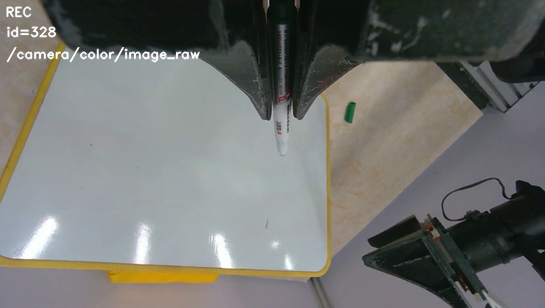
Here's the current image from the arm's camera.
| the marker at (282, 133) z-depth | 17.1 cm |
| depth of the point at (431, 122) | 61.8 cm |
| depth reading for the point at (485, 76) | 57.5 cm |
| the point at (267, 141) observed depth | 37.1 cm |
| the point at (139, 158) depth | 28.1 cm |
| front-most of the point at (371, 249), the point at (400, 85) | the point at (400, 85) |
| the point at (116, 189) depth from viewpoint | 26.0 cm |
